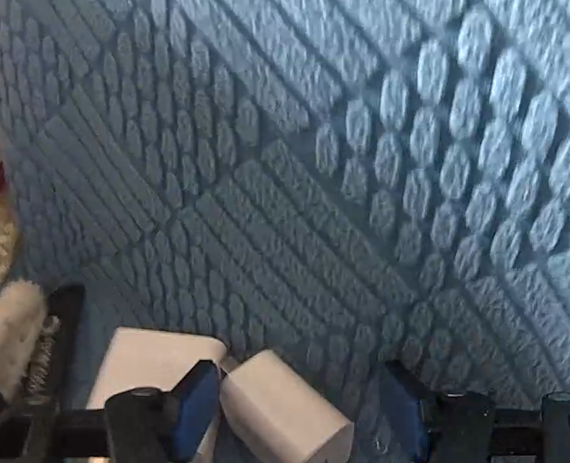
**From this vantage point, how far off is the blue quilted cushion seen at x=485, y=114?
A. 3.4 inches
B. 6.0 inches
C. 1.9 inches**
A. 3.4 inches

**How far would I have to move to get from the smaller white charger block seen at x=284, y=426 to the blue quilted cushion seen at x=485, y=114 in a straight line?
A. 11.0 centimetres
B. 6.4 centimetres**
A. 11.0 centimetres

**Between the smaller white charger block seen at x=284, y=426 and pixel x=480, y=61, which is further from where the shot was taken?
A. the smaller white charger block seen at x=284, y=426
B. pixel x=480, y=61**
A. the smaller white charger block seen at x=284, y=426

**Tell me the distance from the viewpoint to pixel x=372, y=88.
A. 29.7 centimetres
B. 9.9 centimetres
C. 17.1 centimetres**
B. 9.9 centimetres

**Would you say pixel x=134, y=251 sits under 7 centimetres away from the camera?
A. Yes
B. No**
B. No

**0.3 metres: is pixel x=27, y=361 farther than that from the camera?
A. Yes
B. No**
B. No

